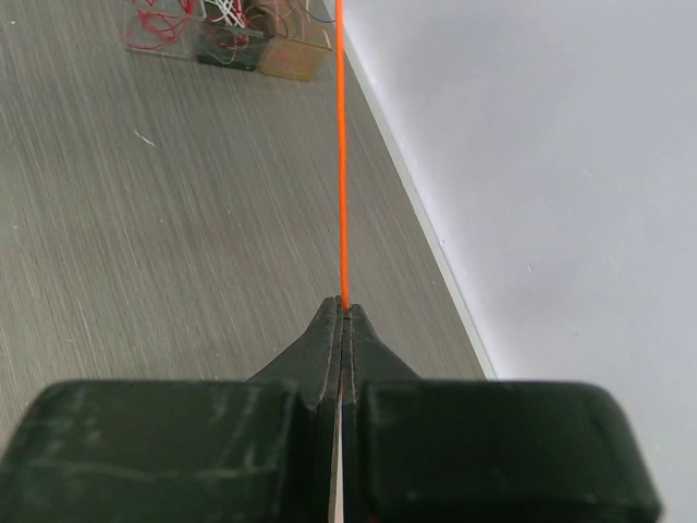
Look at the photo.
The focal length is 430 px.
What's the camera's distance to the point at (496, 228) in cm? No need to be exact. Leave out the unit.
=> 56
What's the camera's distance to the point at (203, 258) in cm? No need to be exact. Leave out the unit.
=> 43
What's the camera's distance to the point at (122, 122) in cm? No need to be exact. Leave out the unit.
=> 43
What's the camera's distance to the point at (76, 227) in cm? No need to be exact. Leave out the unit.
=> 38
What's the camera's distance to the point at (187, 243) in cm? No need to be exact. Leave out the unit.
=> 42
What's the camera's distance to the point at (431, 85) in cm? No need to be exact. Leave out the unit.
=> 59
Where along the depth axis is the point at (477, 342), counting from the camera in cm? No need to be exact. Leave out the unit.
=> 59
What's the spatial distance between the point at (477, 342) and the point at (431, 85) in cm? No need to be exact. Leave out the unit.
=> 36
